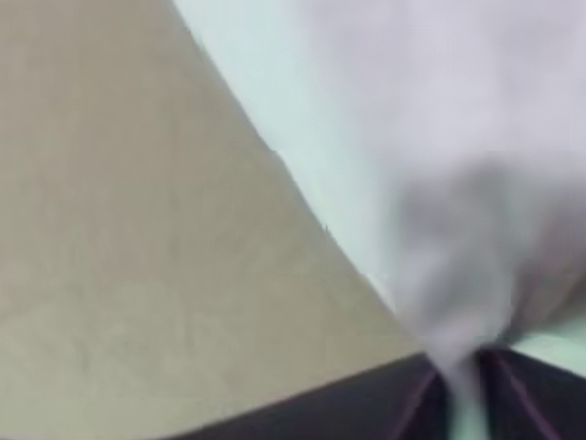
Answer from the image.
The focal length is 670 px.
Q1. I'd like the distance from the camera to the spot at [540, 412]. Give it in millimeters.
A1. 67 millimeters or so.

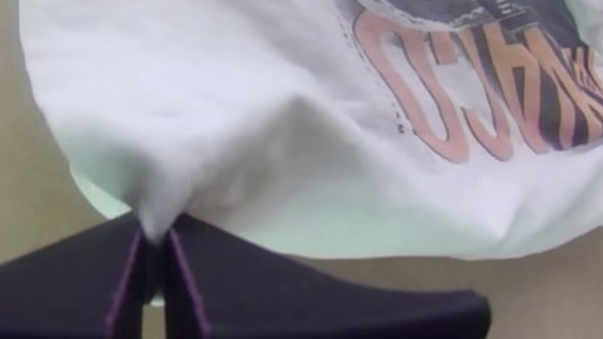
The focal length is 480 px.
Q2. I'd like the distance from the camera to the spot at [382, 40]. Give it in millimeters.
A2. 257 millimeters or so.

